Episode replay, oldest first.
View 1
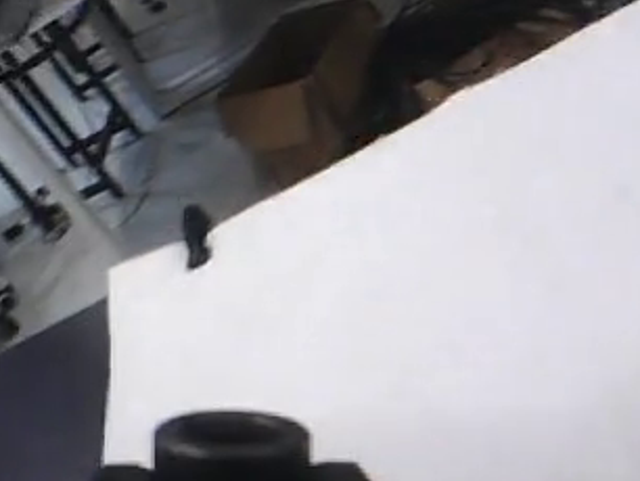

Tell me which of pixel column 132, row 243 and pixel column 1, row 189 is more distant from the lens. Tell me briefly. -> I think pixel column 1, row 189.
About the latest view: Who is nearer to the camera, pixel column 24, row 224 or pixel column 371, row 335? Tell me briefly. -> Should be pixel column 371, row 335.
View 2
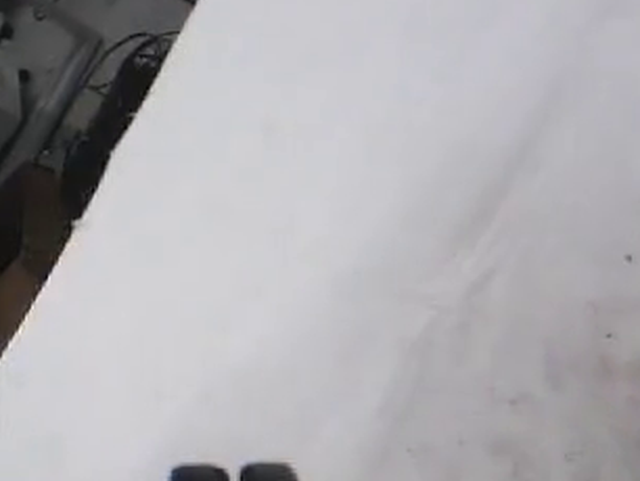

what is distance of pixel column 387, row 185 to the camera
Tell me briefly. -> The camera is 0.53 m from pixel column 387, row 185.
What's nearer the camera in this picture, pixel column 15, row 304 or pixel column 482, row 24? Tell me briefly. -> Pixel column 482, row 24 is closer.
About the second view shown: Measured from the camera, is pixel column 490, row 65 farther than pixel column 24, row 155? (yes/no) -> no
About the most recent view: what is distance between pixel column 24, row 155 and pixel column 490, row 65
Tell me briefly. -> It comes to 2.75 m.
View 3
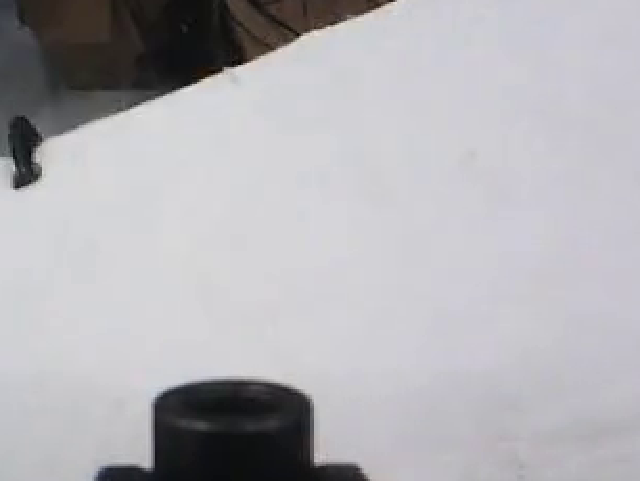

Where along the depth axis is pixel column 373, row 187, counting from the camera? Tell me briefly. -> Its depth is about 0.62 m.
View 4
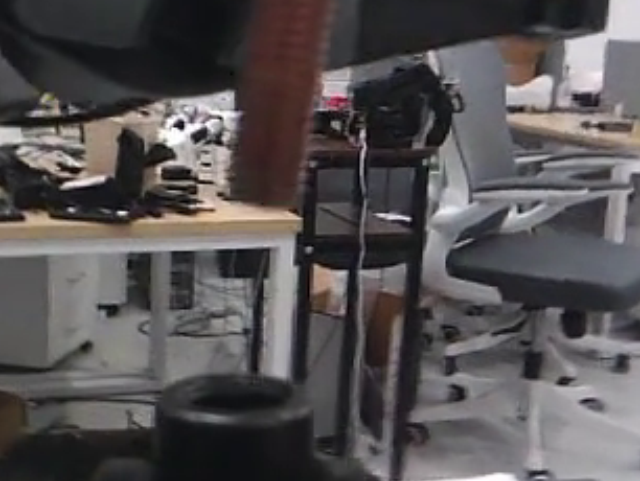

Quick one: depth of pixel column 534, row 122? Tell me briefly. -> I'd estimate 4.03 m.
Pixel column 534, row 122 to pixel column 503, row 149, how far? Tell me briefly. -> 1.23 m or so.
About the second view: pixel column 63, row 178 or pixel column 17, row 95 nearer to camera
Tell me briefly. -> Pixel column 63, row 178, by the look of it.
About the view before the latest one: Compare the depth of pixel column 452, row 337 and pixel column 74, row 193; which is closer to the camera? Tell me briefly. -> Pixel column 452, row 337, it seems.
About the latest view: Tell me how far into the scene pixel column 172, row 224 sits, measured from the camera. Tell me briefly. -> I'd estimate 1.81 m.
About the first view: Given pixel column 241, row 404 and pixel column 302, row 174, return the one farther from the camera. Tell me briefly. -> Pixel column 302, row 174 is farther.
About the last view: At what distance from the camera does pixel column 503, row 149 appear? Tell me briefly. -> 2.86 m, roughly.
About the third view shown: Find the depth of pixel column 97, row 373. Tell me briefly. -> Maybe 0.57 m.
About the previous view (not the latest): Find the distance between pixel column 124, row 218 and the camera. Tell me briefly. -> It's 0.67 m away.
